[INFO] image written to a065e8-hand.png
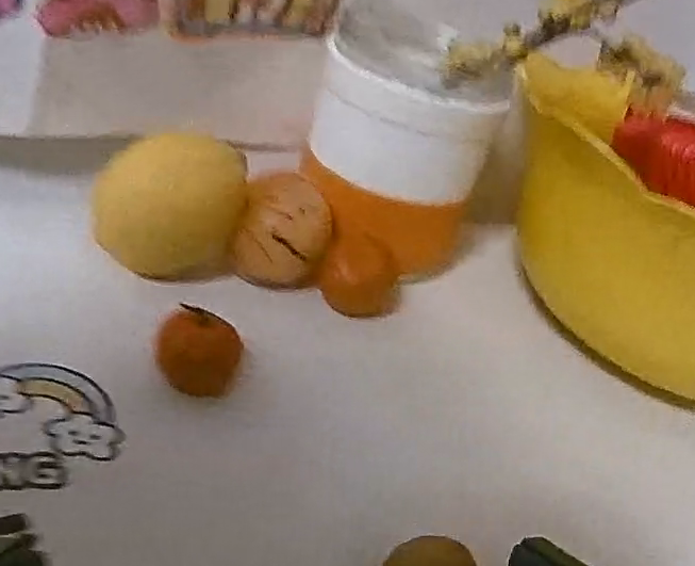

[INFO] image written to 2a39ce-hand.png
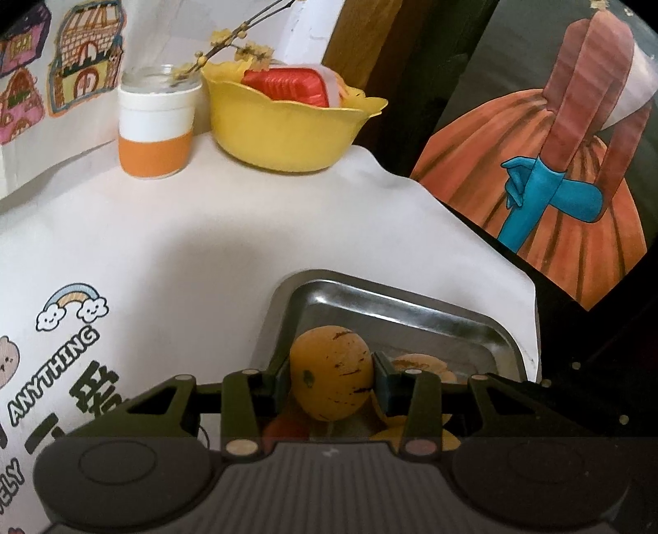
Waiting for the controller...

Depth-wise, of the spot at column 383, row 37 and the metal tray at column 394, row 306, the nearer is the metal tray at column 394, row 306.
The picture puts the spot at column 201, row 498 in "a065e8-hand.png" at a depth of 22.4 cm.
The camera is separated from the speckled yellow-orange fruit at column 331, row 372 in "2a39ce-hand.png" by 13.1 cm.
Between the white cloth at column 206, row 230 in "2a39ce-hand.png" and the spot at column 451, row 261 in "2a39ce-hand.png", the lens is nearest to the white cloth at column 206, row 230 in "2a39ce-hand.png".
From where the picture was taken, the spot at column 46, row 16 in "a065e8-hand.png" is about 28.3 cm away.
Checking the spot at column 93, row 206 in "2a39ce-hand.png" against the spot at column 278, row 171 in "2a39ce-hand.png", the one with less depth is the spot at column 93, row 206 in "2a39ce-hand.png".
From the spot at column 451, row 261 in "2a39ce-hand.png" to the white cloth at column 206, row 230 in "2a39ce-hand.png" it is 26.1 cm.
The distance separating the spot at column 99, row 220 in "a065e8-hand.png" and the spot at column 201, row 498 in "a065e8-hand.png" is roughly 12.6 cm.
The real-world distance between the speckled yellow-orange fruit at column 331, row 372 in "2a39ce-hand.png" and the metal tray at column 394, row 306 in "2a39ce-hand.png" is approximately 11.3 cm.
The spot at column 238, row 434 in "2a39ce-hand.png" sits 6.5 cm from the camera.
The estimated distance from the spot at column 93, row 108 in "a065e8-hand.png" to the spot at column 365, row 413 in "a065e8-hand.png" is 16.9 cm.
